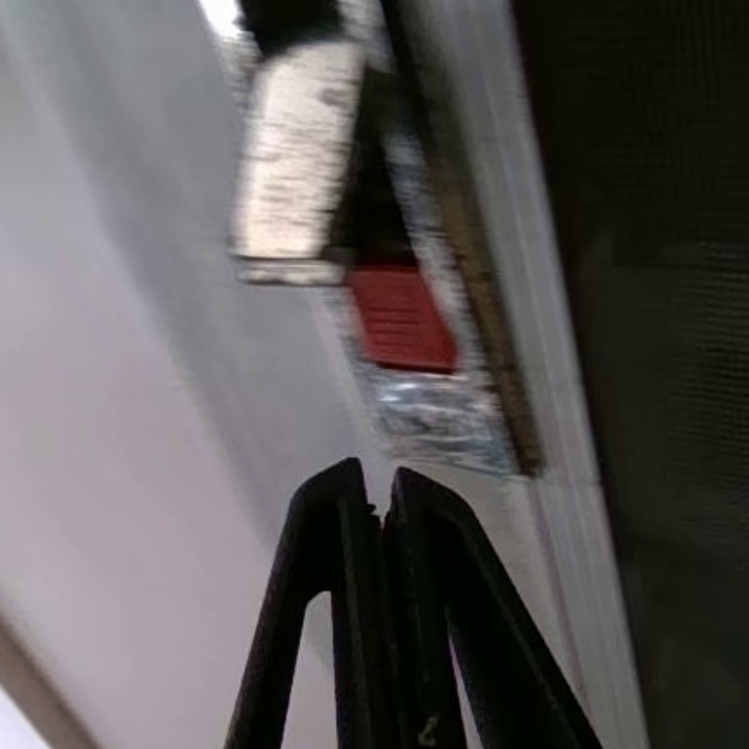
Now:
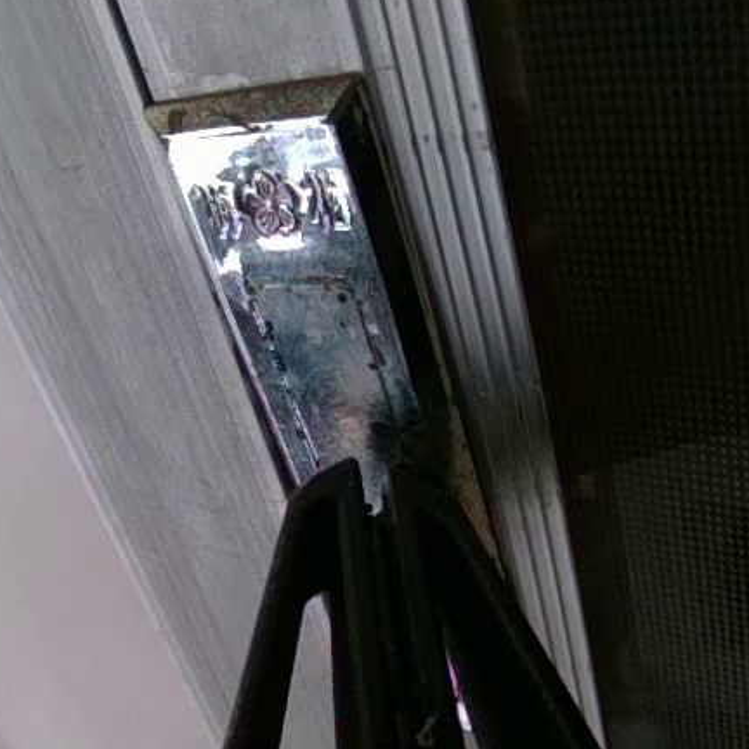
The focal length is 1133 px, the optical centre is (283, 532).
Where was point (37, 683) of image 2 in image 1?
[49, 543]
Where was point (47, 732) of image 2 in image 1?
[62, 591]
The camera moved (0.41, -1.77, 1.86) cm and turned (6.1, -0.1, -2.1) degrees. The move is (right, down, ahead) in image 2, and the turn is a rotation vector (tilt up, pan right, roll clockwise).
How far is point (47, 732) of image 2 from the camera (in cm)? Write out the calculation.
Match in image 1: (62, 591)
Lens distortion: small
Corrected for the turn = (62, 591) rotated by (-6.1, 0.1, 2.1) degrees = (57, 705)
Disparity in y = 705 - 732 = -27 px
Pixels from centre = 705 - 532 = 173 px
Depth = (focal length · move down - pixels from centre · move ahead) / disparity = (1133 · (-1.77) - 173 · 1.86) / (-27) = (-2005.41 - 321.78) / (-27) = -2327.19 / (-27) = 86.2 cm
